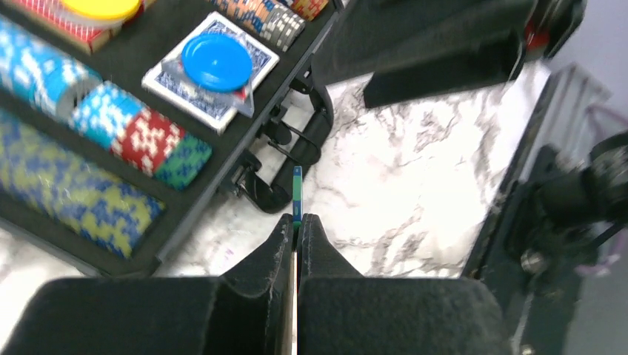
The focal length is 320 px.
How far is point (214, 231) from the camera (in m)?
0.27
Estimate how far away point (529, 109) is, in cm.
47.8
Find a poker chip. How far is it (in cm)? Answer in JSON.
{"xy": [49, 177], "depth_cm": 17.9}
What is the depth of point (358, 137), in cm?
34.9
